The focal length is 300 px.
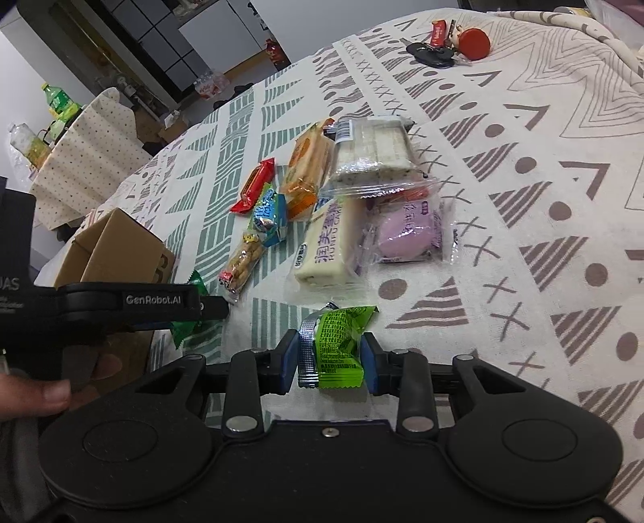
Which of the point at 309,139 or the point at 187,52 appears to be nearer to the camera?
the point at 309,139

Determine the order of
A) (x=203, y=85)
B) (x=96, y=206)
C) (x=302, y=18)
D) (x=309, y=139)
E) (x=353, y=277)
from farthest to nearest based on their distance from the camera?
(x=203, y=85), (x=302, y=18), (x=96, y=206), (x=309, y=139), (x=353, y=277)

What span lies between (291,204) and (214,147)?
0.978 ft

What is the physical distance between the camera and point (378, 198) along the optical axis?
0.674 feet

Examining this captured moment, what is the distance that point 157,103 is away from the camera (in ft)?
8.550

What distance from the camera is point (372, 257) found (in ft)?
0.655

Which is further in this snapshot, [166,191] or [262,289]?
[166,191]

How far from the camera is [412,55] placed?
33.0 centimetres

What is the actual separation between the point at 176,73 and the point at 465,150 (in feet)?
11.633

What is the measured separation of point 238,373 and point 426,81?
34.1 centimetres

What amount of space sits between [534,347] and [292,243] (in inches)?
7.60

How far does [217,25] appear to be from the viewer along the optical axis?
5.938ft

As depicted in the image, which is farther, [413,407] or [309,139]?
[309,139]

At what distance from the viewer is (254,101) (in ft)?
1.559

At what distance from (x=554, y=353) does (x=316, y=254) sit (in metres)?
0.155

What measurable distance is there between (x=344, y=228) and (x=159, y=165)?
0.571 meters

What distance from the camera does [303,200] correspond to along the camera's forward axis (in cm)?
24.7

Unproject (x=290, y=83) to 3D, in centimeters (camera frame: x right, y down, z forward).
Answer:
(-6.7, -30.7, 44.2)

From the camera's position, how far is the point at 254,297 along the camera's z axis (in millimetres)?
234

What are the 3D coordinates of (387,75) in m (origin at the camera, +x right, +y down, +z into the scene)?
(0.074, -0.244, 0.328)

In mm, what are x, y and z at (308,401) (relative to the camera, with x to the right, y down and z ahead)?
(-13, 84, 171)

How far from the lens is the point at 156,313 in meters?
0.143

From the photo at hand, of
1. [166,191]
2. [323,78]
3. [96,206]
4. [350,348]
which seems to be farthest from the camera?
[96,206]
